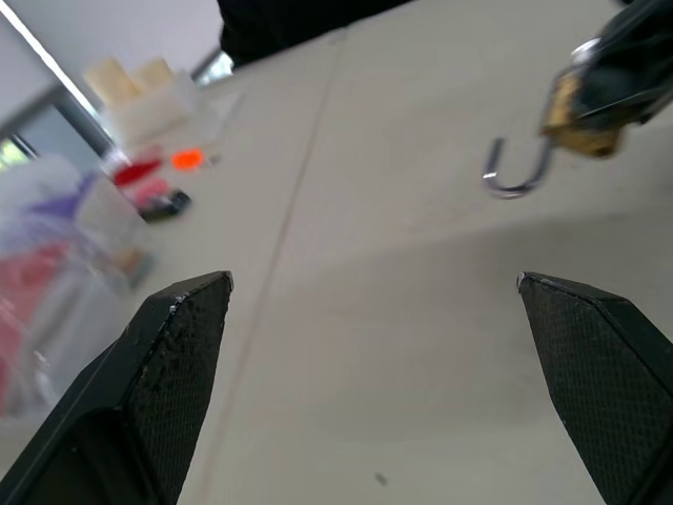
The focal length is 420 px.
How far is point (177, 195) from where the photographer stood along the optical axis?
1.242ft

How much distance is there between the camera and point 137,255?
31.0 centimetres

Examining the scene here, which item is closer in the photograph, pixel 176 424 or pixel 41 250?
pixel 176 424

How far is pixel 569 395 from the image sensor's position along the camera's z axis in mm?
80

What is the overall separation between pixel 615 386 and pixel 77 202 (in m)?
0.374

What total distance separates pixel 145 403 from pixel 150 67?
64.9 centimetres

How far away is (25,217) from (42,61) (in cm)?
71.1

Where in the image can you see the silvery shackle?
(512, 193)

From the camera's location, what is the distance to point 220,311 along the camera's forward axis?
94 millimetres

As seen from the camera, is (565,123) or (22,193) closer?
(565,123)

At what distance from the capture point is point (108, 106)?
1.927 ft

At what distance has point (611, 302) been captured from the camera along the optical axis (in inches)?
2.90

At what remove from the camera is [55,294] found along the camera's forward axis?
0.874 ft

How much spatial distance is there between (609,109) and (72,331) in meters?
0.288

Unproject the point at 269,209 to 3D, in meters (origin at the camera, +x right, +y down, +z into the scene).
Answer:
(-0.054, -0.035, 0.334)

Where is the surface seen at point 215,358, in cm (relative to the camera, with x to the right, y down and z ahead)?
(-2.6, 2.2, 8.8)

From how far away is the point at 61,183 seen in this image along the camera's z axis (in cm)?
34.9

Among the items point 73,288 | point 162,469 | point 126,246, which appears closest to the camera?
point 162,469
